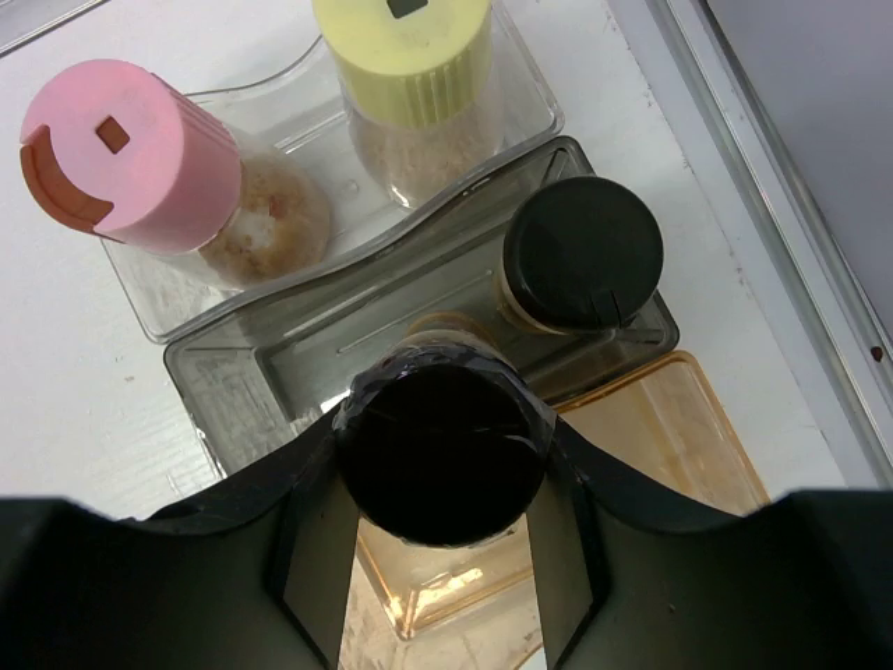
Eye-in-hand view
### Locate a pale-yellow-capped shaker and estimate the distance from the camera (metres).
(406, 48), 0.137 m

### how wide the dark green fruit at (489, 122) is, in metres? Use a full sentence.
I don't see the dark green fruit anywhere in the frame.

